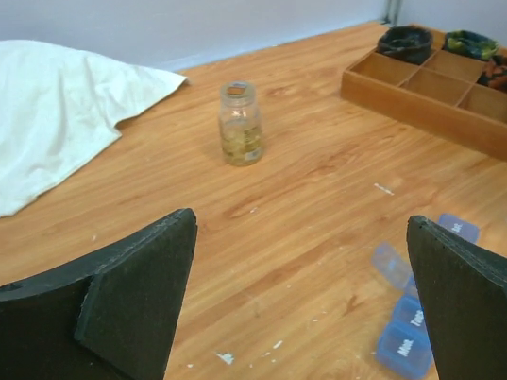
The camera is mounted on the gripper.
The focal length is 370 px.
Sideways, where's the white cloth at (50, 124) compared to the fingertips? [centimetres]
31.9 to the left
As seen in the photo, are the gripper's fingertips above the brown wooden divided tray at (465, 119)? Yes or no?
No.
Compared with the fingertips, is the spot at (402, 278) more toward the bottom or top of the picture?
Bottom.
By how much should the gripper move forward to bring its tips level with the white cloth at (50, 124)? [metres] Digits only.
0.252
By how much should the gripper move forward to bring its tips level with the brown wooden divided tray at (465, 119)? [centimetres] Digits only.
29.3
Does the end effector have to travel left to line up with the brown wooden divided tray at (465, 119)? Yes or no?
No.
